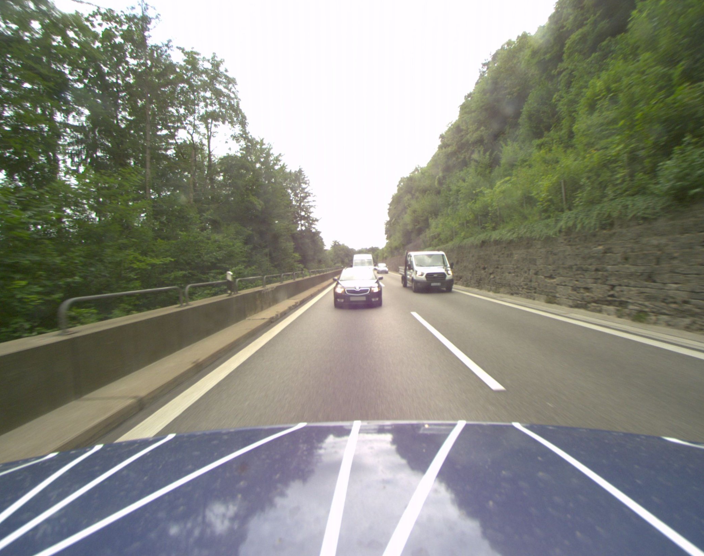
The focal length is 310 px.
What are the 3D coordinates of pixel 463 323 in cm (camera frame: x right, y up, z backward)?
(300, -120, -827)

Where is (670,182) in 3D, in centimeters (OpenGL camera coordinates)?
(660, 198, -621)

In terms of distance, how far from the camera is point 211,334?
6.57 m

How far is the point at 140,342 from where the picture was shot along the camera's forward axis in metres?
4.56

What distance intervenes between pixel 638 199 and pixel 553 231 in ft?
9.89

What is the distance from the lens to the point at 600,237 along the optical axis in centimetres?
832

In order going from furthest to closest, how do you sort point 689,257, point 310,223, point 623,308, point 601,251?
point 310,223 → point 601,251 → point 623,308 → point 689,257

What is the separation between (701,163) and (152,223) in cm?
2086

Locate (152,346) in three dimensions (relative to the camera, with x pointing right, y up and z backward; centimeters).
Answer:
(-302, -104, -479)

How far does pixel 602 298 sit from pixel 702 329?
240 cm

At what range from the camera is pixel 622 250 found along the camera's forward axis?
24.7 feet

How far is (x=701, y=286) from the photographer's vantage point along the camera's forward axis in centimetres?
563

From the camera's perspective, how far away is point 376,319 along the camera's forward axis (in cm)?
928

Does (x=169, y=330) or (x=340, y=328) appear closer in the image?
(x=169, y=330)

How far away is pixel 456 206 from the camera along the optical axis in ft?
91.5

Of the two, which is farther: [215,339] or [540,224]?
[540,224]

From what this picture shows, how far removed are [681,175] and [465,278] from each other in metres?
12.3

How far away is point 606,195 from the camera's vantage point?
8.90 meters

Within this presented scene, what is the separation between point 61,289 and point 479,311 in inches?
466

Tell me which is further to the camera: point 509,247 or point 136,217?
point 509,247

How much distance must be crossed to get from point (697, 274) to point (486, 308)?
531cm

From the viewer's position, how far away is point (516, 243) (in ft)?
42.4

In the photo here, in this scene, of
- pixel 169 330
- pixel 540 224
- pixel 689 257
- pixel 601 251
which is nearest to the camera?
pixel 169 330
